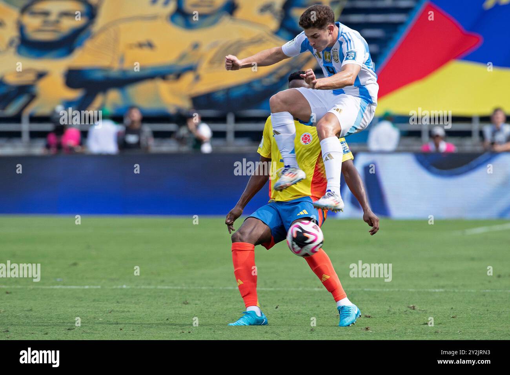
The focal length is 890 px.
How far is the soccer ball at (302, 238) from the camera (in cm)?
687.1
